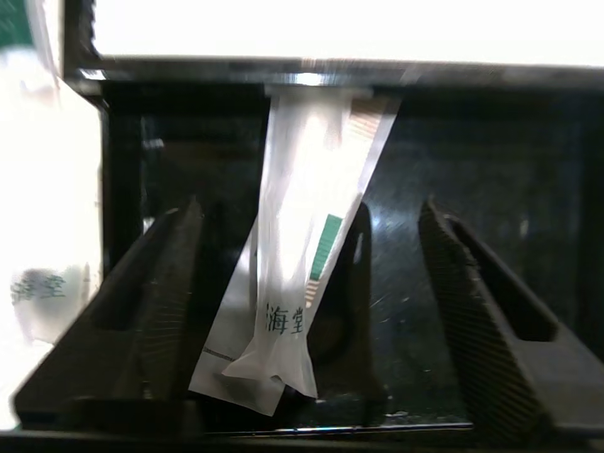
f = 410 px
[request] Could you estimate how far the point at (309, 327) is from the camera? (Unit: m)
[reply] approx. 0.177 m
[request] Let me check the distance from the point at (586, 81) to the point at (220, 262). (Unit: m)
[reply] approx. 0.144 m
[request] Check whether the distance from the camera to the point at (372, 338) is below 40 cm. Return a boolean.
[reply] true
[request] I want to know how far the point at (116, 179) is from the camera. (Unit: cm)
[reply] approx. 13.7 cm
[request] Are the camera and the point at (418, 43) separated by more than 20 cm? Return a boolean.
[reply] false
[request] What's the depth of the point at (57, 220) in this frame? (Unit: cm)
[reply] approx. 16.7 cm
